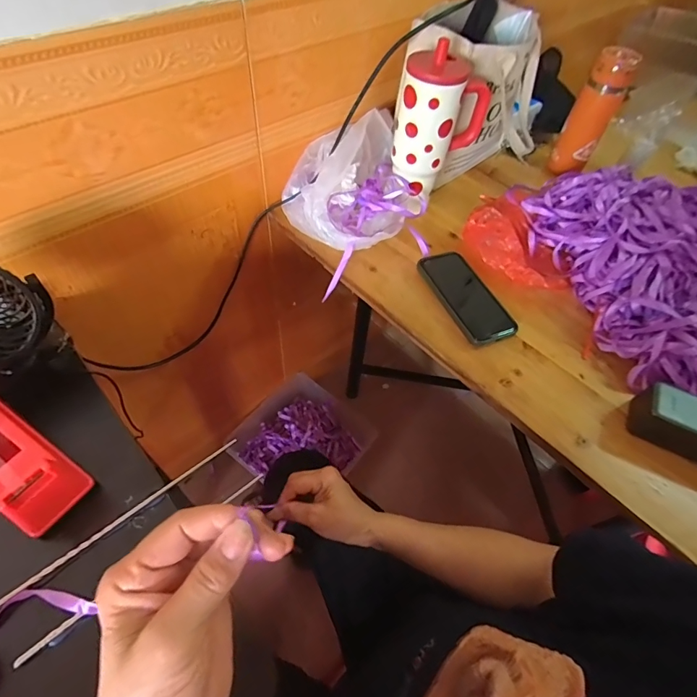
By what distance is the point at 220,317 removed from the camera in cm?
83.9

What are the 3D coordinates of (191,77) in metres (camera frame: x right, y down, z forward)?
(-0.185, -0.319, 0.478)

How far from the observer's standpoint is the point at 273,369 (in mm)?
1095

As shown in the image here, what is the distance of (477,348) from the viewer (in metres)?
0.546

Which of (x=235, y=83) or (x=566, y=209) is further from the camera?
(x=566, y=209)

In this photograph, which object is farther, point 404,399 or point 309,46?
point 404,399

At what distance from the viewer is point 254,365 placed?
40.45 inches

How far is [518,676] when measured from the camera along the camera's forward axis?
0.828 feet

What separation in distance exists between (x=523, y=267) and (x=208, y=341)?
0.622 metres

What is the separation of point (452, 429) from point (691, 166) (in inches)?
33.06

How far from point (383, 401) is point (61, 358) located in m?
0.981

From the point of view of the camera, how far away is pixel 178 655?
7.27 inches

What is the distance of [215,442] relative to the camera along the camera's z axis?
1.056m

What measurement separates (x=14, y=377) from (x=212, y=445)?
25.47 inches

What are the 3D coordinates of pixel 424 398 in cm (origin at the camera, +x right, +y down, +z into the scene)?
(23.8, 15.7, 126.7)

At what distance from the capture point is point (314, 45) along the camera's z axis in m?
0.573

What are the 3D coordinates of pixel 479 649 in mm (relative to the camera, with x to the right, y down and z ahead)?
(92, 211, 285)

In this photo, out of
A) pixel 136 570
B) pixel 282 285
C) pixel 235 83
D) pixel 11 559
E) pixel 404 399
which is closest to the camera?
pixel 136 570

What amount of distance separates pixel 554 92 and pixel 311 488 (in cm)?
102.0

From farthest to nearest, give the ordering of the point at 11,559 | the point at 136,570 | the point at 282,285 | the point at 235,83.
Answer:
the point at 282,285 → the point at 235,83 → the point at 11,559 → the point at 136,570

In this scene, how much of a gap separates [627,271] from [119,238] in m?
0.692

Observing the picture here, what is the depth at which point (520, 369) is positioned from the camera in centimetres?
53.3

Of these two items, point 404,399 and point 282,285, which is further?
point 404,399
